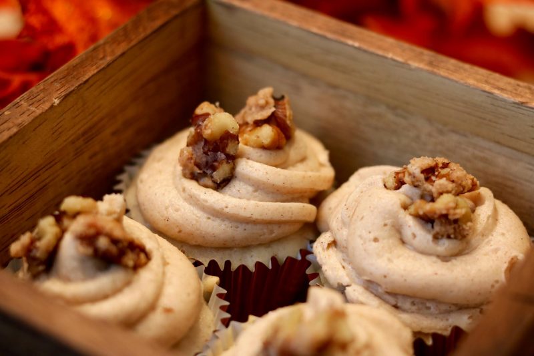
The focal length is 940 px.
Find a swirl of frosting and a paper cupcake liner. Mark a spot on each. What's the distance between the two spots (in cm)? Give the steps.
Swirl of frosting: at (240, 198), depth ≈ 29.7 cm
Paper cupcake liner: at (236, 272), depth ≈ 29.9 cm
Offset in the image plane ≈ 2.3 cm
Depth offset = 29.9 − 29.7 = 0.2 cm
Total distance = √(offset in the image plane² + depth offset²) = √(2.3² + 0.2²) = 2.3 cm
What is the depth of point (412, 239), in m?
0.27
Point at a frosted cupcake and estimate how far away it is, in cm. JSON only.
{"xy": [236, 194], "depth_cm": 29.7}
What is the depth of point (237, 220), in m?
0.30
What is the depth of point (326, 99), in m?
0.34
